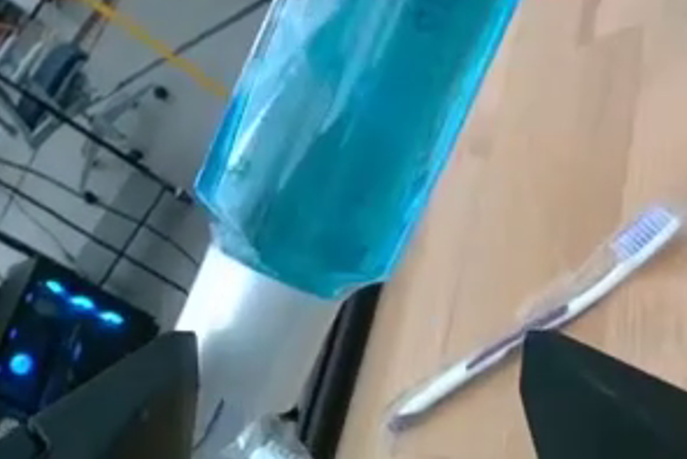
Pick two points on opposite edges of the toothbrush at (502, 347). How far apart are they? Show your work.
Actual size ≈ 18.2 cm
Opposite edges: (396, 431), (675, 213)
Apparent size = √((675 - 396)² + (431 - 213)²) = 354 px
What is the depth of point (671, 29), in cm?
41.6
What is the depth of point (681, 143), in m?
0.375
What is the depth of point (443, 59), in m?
0.109
